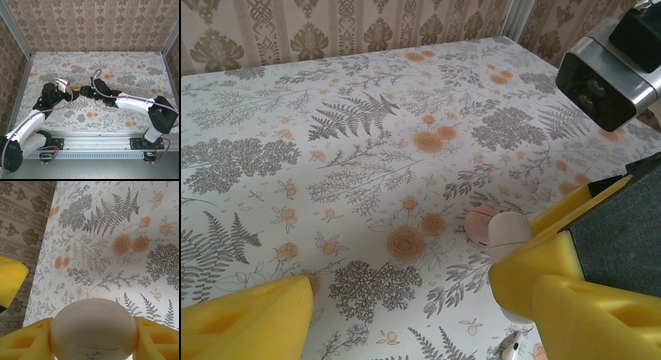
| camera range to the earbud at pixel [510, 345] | 25 centimeters |
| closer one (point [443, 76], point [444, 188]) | point [444, 188] |
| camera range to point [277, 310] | 8 centimeters |
